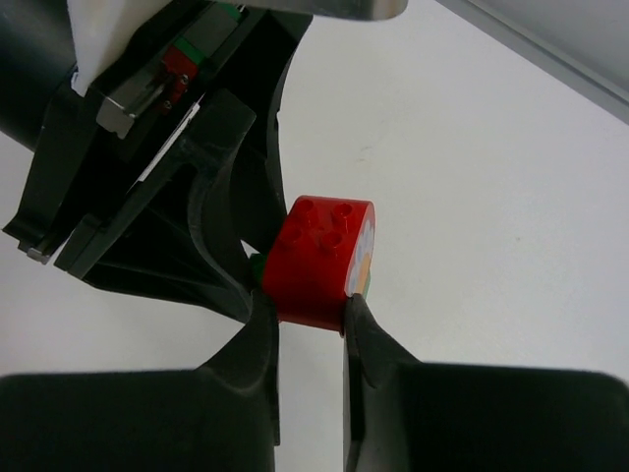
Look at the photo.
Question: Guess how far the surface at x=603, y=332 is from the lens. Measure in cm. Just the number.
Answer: 34.1

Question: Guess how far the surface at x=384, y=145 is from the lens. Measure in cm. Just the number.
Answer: 42.4

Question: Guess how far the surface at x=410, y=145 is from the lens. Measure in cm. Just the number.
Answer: 42.2

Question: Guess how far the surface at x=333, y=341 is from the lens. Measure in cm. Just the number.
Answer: 9.3

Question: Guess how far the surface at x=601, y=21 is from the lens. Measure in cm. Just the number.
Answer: 41.8

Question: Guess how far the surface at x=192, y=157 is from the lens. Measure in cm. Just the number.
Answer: 8.1

